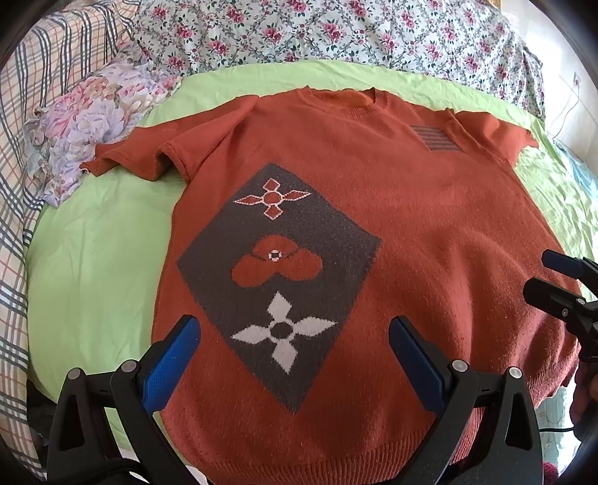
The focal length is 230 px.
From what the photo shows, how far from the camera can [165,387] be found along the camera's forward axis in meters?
0.068

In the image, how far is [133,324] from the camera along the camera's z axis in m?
0.160

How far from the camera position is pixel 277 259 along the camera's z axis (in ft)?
0.582

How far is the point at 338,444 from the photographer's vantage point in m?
0.105

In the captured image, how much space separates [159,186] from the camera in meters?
0.261

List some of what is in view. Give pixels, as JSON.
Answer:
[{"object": "wrinkled lime-green cotton bedsheet", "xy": [93, 261]}, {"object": "cream plaid blanket", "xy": [22, 111]}]

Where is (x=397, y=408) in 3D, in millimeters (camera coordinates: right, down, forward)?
(65, 100, 112)

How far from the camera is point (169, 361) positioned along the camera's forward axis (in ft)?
0.243

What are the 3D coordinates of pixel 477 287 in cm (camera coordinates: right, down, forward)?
(15.6, 3.1, 15.1)

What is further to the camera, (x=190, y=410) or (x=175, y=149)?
(x=175, y=149)

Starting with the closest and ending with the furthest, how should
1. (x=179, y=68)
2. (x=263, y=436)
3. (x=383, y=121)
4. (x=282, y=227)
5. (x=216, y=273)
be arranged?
(x=263, y=436) < (x=216, y=273) < (x=282, y=227) < (x=383, y=121) < (x=179, y=68)

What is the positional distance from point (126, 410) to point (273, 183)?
0.732 ft

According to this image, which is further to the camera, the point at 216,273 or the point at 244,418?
the point at 216,273

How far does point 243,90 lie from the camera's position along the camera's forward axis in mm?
392

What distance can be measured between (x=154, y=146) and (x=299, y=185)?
0.256m

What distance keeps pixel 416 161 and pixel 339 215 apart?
161 mm

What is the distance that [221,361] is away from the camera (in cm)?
13.9

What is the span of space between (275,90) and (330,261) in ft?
1.307
